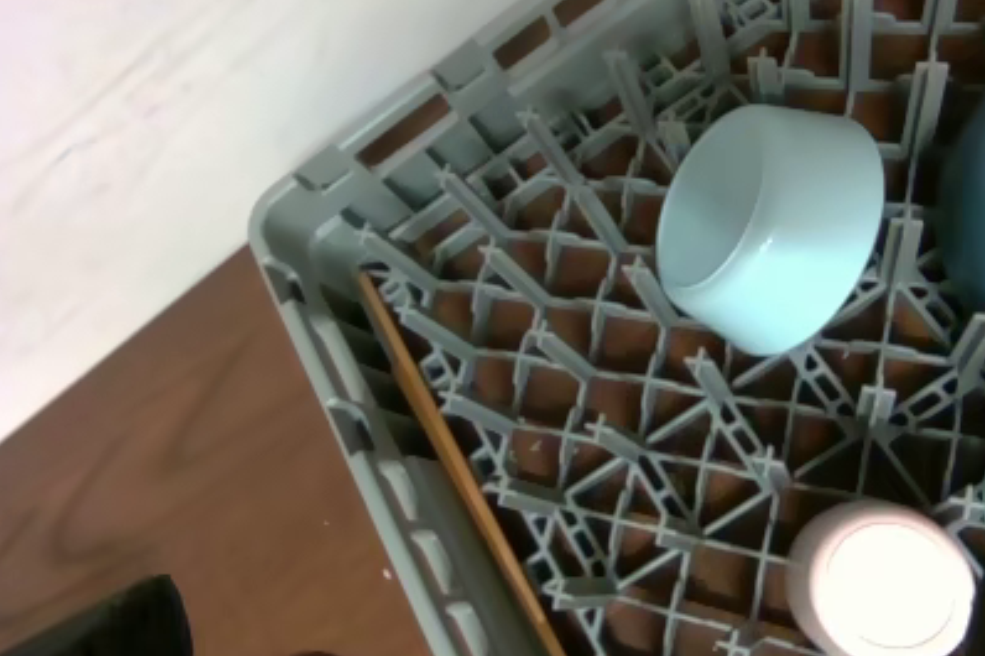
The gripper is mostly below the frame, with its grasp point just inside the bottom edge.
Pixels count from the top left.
Prompt: Tell me the gap between the fingertips and the grey rack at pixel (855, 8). Use a full sentence.
Response: Distance from the claw tips to the grey rack is estimated at 375 mm.

